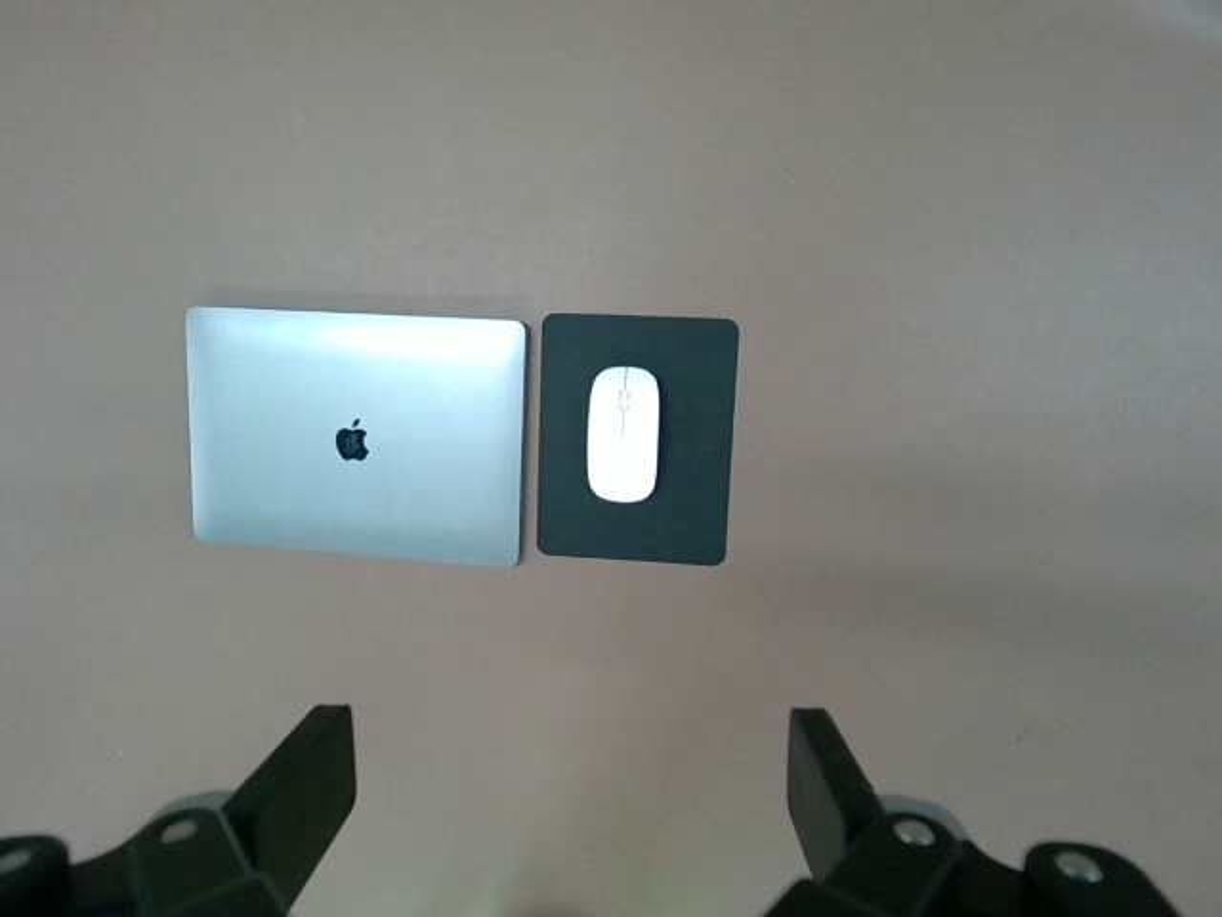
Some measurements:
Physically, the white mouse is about 0.11 m in length.
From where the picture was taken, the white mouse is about 0.62 m away.
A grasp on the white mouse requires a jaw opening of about 0.06 m.
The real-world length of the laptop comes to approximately 0.30 m.
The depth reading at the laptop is 0.64 m.
